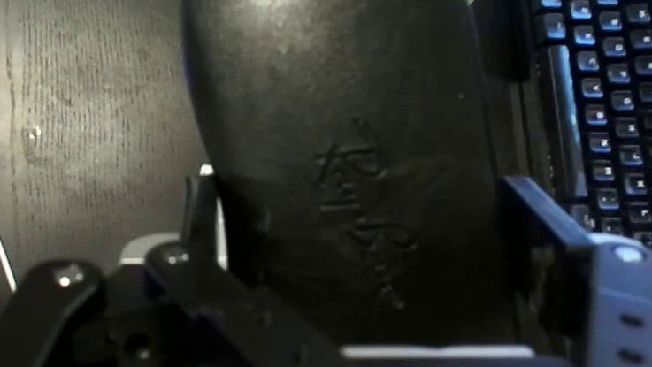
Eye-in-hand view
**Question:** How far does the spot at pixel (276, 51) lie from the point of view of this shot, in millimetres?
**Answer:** 142 millimetres

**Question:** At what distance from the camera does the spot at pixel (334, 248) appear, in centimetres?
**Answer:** 14.6 centimetres

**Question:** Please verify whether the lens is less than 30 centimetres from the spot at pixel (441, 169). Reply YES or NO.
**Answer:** YES

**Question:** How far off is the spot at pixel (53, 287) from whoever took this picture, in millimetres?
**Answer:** 106 millimetres

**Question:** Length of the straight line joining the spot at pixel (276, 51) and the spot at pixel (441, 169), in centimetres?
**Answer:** 4.4 centimetres

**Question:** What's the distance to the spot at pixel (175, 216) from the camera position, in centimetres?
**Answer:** 43.4 centimetres

